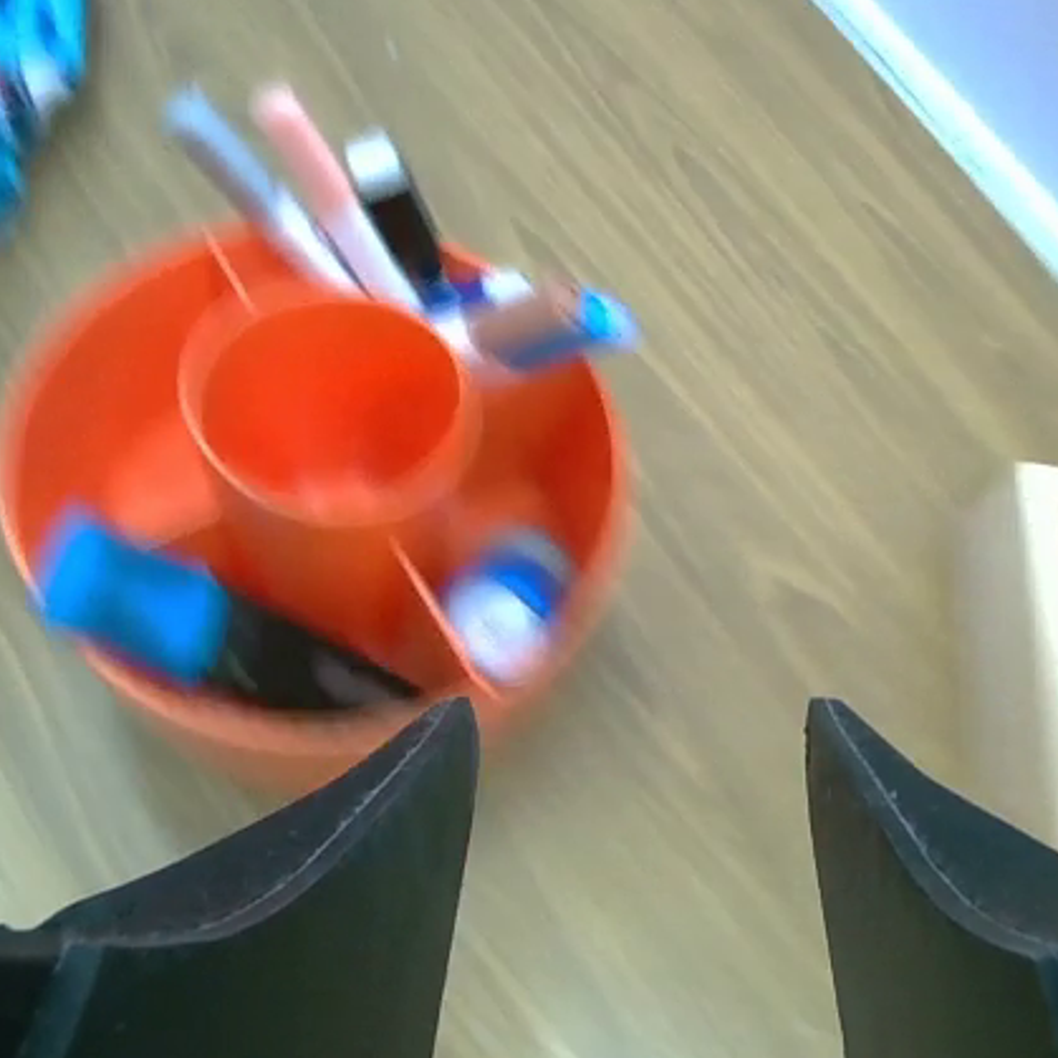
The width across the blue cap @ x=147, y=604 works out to 2 cm.
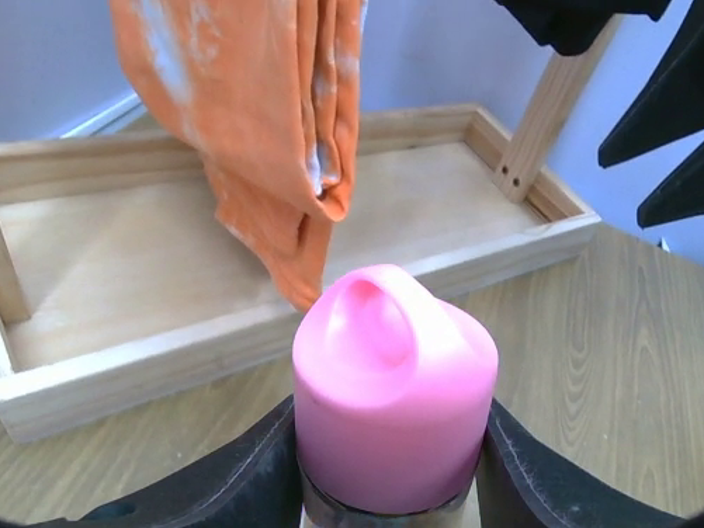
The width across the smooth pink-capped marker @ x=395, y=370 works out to 4 cm.
